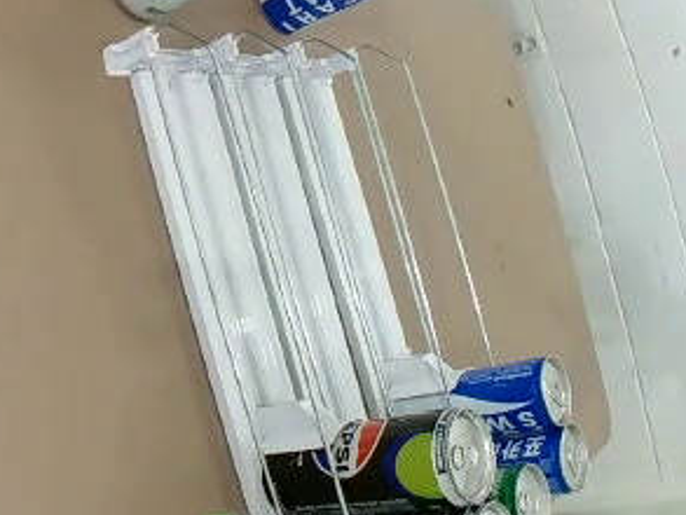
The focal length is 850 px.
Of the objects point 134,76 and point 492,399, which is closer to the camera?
point 134,76

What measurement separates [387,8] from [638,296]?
1.366m

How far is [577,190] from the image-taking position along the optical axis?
6.630 ft

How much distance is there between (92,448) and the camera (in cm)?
43.5

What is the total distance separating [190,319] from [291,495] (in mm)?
123

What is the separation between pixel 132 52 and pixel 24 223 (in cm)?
13.3

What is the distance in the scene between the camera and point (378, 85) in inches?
30.20

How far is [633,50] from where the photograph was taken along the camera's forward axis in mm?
1902

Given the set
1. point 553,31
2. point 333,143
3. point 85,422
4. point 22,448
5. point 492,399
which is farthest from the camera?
point 553,31

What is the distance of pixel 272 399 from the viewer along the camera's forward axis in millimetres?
546

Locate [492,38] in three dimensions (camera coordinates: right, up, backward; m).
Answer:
(0.187, 0.274, -1.030)

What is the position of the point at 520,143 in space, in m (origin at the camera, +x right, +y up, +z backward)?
(0.216, 0.139, -1.014)

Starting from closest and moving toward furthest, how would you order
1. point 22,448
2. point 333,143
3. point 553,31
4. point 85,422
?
point 22,448
point 85,422
point 333,143
point 553,31

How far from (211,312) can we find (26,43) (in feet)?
0.644

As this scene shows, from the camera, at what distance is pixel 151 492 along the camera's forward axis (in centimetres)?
45.9

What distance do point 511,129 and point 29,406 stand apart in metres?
0.726

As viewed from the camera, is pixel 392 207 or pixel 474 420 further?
pixel 392 207

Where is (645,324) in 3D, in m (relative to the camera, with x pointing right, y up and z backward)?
(0.724, -0.159, -1.950)

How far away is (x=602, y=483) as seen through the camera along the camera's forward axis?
2038mm

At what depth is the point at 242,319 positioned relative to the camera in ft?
1.775

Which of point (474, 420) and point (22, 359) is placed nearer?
point (22, 359)

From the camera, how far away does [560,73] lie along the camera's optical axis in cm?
201.1

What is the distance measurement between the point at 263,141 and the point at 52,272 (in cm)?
21.0
